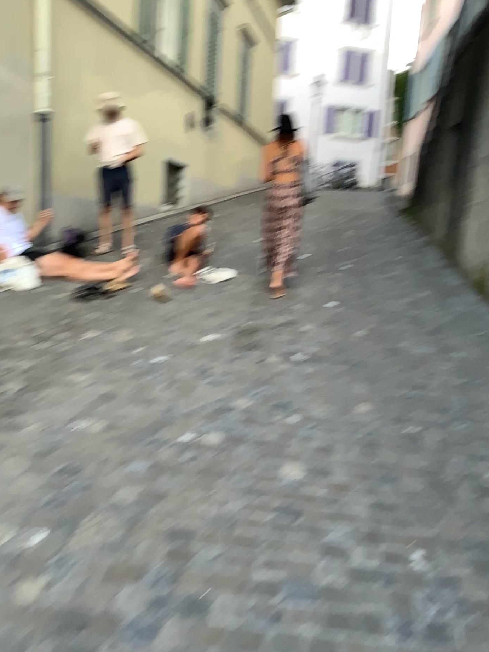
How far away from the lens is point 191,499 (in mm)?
2140

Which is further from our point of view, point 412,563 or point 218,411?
point 218,411

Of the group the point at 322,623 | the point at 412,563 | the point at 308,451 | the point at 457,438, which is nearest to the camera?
the point at 322,623

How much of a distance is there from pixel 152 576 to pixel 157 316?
8.85 ft

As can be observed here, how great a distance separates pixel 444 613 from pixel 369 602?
0.72 ft

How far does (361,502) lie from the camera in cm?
226

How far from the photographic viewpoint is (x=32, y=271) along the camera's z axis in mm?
4918

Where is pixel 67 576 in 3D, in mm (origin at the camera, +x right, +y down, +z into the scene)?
(-535, 756, 1712)

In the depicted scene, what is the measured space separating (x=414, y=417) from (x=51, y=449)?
1853 millimetres

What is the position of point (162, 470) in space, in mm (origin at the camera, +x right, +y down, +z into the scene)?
(-334, 591, 2317)

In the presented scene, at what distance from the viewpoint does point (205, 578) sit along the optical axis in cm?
175

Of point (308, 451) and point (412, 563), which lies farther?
point (308, 451)

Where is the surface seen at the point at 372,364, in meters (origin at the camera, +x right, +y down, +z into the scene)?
(0.87, 0.26, 3.83)

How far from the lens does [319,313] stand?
16.2 feet

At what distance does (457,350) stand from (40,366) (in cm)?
280

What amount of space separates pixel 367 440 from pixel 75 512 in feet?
4.64

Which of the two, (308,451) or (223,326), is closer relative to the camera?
(308,451)

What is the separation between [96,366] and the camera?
329 cm

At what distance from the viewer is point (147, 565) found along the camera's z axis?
1.78 meters

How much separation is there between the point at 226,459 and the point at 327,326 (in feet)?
7.75

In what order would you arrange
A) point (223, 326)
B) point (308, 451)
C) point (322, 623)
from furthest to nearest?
point (223, 326), point (308, 451), point (322, 623)

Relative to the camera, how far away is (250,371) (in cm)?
346

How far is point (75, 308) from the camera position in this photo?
4.26m
